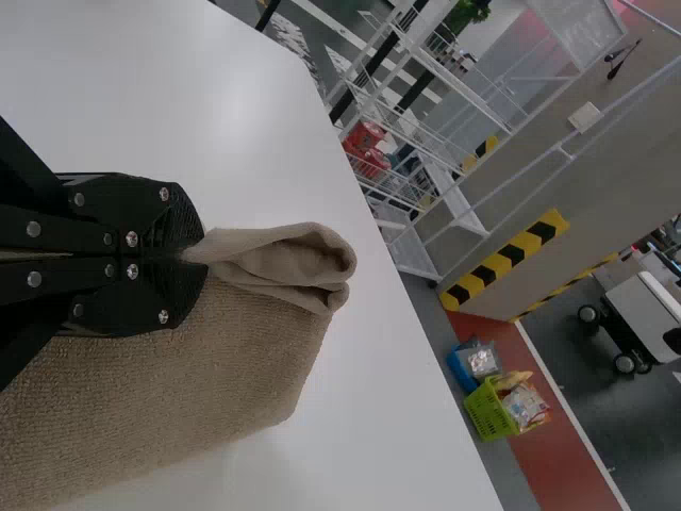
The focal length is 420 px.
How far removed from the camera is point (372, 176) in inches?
75.39

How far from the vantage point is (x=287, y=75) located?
0.873 meters

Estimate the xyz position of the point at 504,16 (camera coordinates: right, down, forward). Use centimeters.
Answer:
(299.4, -445.4, 779.8)

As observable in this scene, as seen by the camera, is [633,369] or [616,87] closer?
[616,87]

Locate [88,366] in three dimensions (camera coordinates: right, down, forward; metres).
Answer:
(-0.135, 0.060, 0.218)

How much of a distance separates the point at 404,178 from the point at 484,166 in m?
0.504

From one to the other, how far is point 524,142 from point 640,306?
244.0 cm

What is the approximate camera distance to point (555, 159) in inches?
82.19

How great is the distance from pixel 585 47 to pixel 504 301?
147.8cm

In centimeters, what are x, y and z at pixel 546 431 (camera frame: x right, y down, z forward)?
(111.3, 99.2, 230.3)

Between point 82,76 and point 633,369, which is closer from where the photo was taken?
point 82,76

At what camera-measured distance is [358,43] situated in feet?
18.066

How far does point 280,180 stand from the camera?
593 mm

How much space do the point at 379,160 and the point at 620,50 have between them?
1262mm

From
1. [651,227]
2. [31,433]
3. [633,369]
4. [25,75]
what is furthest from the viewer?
[633,369]

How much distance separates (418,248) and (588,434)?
1607 mm

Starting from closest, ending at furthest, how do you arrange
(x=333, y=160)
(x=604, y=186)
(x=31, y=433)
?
(x=31, y=433) → (x=333, y=160) → (x=604, y=186)

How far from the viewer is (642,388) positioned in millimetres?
3948

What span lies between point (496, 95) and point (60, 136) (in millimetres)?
2373

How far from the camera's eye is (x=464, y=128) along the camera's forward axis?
8.224ft

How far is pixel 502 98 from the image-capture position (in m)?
2.355

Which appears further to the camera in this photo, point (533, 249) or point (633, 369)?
point (633, 369)

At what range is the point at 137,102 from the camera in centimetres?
50.4
